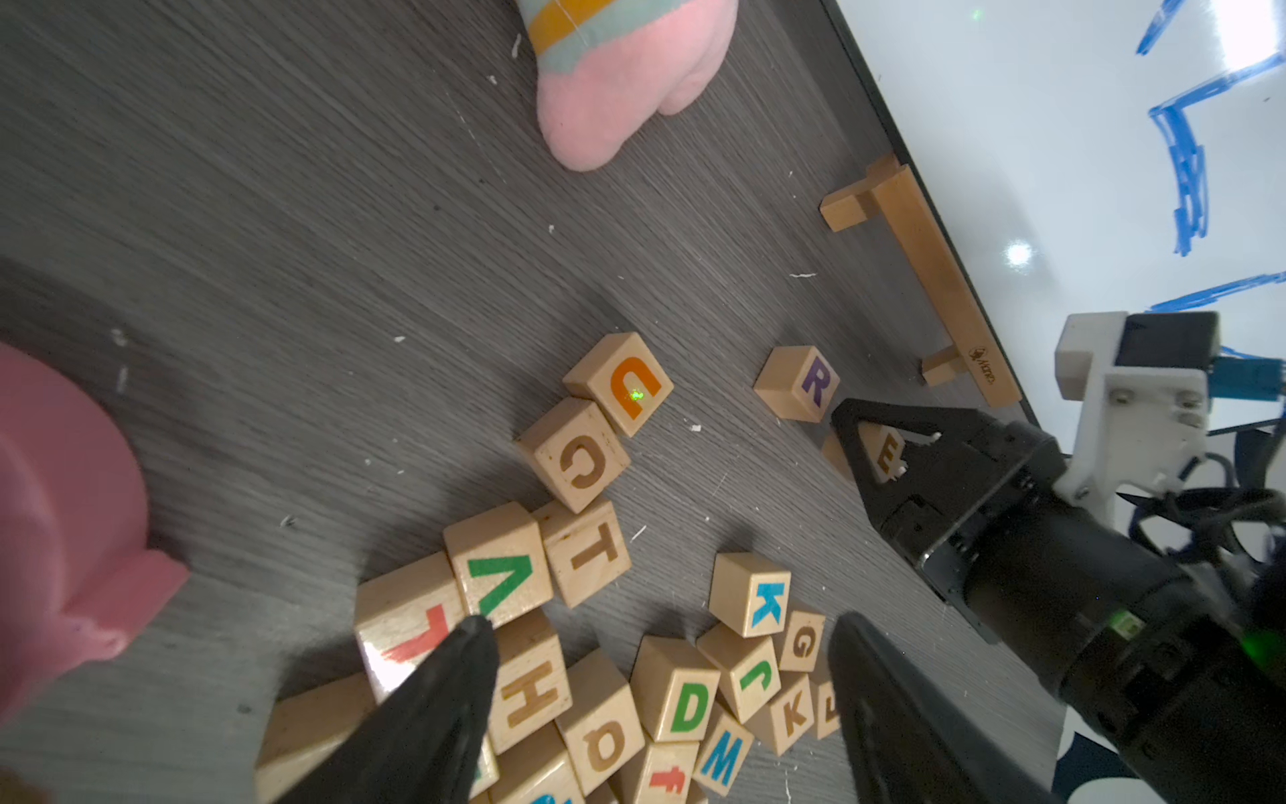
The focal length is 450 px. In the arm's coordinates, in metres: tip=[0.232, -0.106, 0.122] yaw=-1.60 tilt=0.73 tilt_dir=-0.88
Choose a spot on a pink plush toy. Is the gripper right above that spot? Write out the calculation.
Pink plush toy: at (627, 57)
Spot straight below the gripper: (531, 538)
Offset right in the picture ≈ 0.022 m
Offset up in the picture ≈ 0.149 m
Picture right, in the arm's axes = (cos(yaw), sin(yaw)) = (cos(-1.60), sin(-1.60)) = (-0.029, -1.000)
Picture up, in the arm's axes = (-sin(yaw), cos(yaw)) = (1.000, -0.029)
Move = offset right * picture right + offset up * picture up = 0.022 * (-0.029, -1.000) + 0.149 * (1.000, -0.029) = (0.148, -0.026) m
Goal = tip + move = (0.232, -0.106) + (0.148, -0.026) = (0.380, -0.132) m
Length of the move = sqrt(0.148^2 + (-0.026)^2) = 0.150 m
Lined up (within 0.02 m)? 0.150 >= 0.02, so no
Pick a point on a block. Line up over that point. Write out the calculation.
Block: at (573, 450)
Spot straight below the gripper: (531, 538)
Offset right in the picture ≈ 0.016 m
Offset up in the picture ≈ 0.028 m
Picture right, in the arm's axes = (cos(yaw), sin(yaw)) = (cos(-1.60), sin(-1.60)) = (-0.029, -1.000)
Picture up, in the arm's axes = (-sin(yaw), cos(yaw)) = (1.000, -0.029)
Move = offset right * picture right + offset up * picture up = 0.016 * (-0.029, -1.000) + 0.028 * (1.000, -0.029) = (0.028, -0.017) m
Goal = tip + move = (0.232, -0.106) + (0.028, -0.017) = (0.260, -0.123) m
Length of the move = sqrt(0.028^2 + (-0.017)^2) = 0.033 m
Lined up to begin with (within 0.02 m)? 0.033 >= 0.02, so no
